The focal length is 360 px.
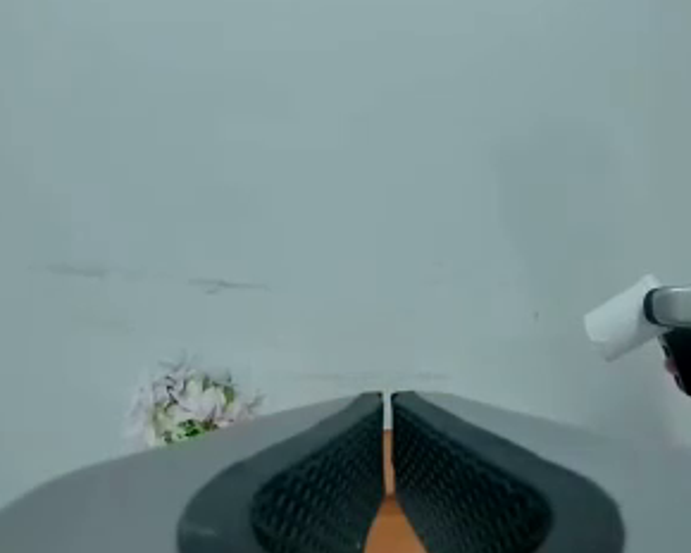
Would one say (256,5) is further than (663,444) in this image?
No

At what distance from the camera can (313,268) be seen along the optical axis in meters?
0.614

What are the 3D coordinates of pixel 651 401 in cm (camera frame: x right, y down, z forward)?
(68.9, 31.6, 65.7)

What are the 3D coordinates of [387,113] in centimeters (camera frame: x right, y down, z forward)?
(7.0, -28.2, 57.7)

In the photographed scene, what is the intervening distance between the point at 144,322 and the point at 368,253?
0.425m

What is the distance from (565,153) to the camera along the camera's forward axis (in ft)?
1.923

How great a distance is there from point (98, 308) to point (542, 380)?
85.4 centimetres

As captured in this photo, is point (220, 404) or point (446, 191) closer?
point (220, 404)

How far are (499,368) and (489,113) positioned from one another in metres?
0.478

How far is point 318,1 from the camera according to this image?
1.789ft

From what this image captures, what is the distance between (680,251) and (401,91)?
71.2 centimetres

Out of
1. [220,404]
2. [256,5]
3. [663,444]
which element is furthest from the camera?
[663,444]

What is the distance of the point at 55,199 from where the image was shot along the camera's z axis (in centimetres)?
59.7

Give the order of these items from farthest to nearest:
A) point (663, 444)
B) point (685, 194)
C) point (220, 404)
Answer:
point (663, 444)
point (685, 194)
point (220, 404)

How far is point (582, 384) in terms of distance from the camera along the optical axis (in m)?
0.647

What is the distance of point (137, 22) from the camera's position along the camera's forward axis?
21.58 inches

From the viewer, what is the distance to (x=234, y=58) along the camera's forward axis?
0.561 metres

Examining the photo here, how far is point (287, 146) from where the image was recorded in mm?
585

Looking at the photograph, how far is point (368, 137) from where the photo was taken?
58.3 cm

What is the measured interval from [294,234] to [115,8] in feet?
1.960

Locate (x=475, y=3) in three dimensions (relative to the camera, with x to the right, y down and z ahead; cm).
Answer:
(24.6, -52.4, 54.4)

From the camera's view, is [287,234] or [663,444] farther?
[663,444]

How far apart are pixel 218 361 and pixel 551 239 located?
0.649 m
